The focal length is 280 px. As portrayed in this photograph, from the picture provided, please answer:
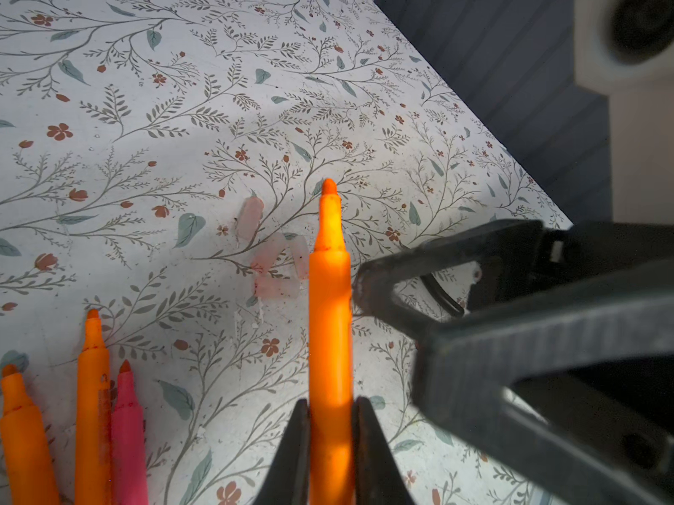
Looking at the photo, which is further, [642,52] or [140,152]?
[140,152]

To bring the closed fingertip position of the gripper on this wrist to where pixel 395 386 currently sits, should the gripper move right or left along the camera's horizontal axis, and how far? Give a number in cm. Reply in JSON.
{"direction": "right", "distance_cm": 5.1}

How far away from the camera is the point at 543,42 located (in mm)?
483

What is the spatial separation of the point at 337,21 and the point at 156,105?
37.1cm

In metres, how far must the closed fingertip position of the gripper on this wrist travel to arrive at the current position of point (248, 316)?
0.14

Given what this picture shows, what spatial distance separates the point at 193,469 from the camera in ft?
0.55

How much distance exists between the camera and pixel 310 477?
0.08 m

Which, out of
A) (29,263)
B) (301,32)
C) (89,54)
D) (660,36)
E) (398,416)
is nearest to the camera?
(660,36)

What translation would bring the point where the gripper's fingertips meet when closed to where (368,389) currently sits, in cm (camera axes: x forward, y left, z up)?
(13.8, -2.8, -5.5)

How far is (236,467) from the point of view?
177 mm

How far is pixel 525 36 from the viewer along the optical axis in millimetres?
494

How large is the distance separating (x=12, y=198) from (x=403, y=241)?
0.33 metres

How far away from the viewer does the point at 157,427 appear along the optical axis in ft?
0.56

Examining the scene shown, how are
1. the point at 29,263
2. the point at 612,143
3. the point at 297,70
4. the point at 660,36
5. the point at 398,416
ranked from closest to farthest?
the point at 660,36, the point at 612,143, the point at 29,263, the point at 398,416, the point at 297,70

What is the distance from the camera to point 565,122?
1.647 ft

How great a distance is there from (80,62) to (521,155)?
67.3 cm

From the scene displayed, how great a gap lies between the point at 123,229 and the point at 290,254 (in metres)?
0.13

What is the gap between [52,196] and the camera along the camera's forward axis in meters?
0.20

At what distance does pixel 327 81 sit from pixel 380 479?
1.426ft

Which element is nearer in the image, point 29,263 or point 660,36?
point 660,36

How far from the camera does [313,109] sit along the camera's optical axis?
1.181ft

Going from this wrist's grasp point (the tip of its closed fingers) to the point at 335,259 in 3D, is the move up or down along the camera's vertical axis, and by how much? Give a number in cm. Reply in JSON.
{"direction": "up", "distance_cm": 4.8}

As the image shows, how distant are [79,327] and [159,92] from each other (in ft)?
0.72

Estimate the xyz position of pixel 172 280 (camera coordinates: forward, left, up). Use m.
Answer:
(0.207, 0.123, -0.019)

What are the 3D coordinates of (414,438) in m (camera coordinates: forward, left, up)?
(0.231, -0.062, -0.141)

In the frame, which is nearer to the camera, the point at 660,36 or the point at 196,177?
the point at 660,36

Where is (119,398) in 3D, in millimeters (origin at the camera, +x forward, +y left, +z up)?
(161, 126, -79)
